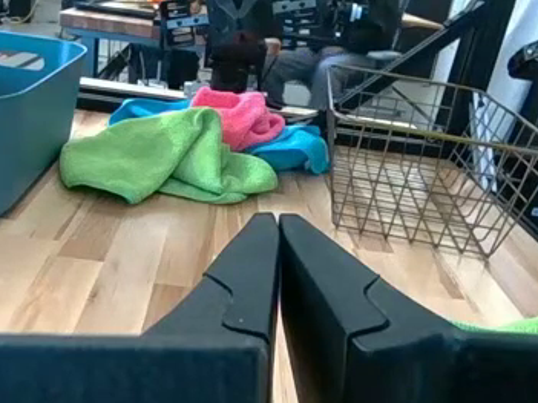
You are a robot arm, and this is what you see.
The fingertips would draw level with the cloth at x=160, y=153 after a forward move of 39 centimeters.
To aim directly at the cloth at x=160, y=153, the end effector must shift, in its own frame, down.
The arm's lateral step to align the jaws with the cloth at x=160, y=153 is 9 centimeters left.
